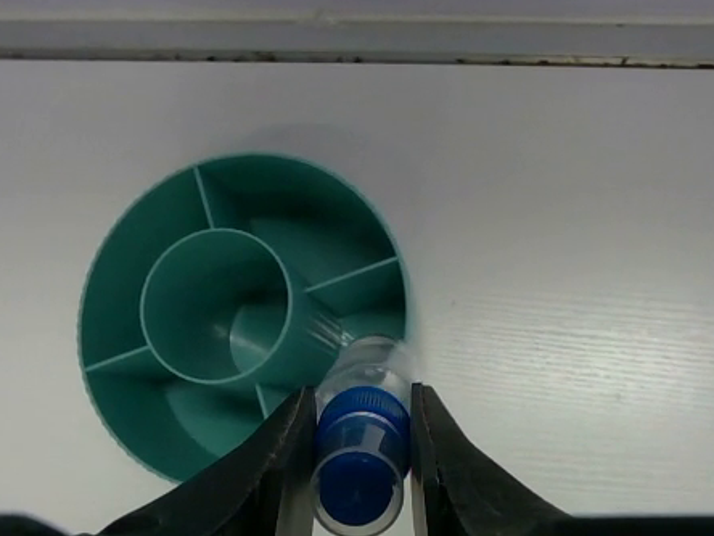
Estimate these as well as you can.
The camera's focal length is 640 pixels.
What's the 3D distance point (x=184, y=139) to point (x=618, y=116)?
About 265mm

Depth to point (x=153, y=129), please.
About 419mm

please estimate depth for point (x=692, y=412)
About 318mm

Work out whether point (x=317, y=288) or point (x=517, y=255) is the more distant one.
Point (x=517, y=255)

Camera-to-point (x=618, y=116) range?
About 370mm

